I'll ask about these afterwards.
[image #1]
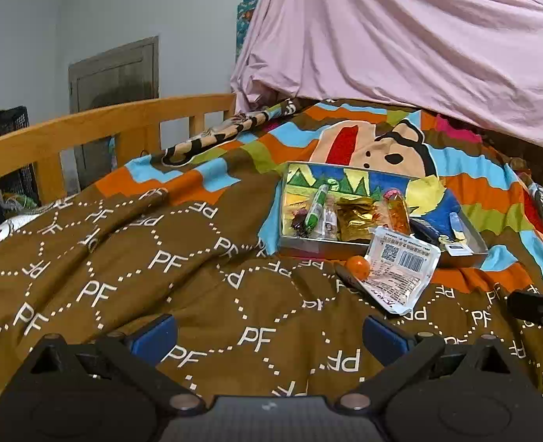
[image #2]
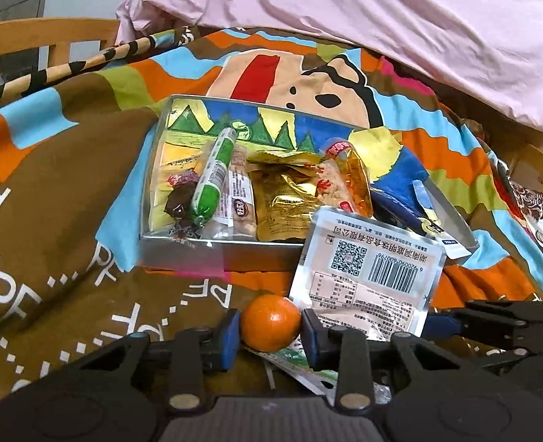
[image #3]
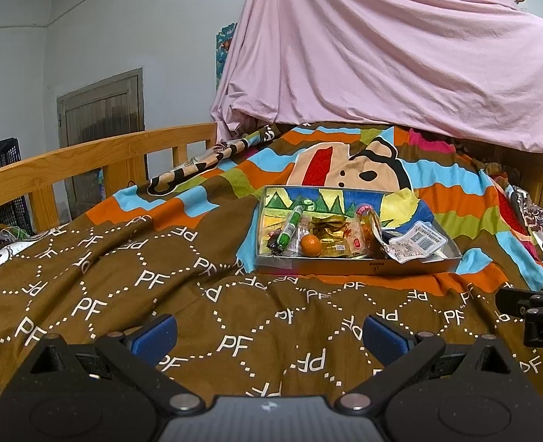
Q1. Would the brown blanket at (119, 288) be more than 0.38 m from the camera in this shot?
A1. No.

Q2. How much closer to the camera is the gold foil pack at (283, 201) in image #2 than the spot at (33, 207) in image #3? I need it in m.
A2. 0.14 m.

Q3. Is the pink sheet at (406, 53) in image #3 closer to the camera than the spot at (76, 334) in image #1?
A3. No.

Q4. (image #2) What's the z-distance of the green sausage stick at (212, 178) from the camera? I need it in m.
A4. Around 0.19 m.

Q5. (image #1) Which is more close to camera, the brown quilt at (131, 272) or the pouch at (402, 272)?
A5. The brown quilt.

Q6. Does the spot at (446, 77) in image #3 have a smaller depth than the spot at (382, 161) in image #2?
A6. No.

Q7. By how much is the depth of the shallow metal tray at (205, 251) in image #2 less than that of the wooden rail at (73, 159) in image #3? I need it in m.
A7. 0.25 m.

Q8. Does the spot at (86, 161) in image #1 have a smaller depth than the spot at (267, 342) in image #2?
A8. No.

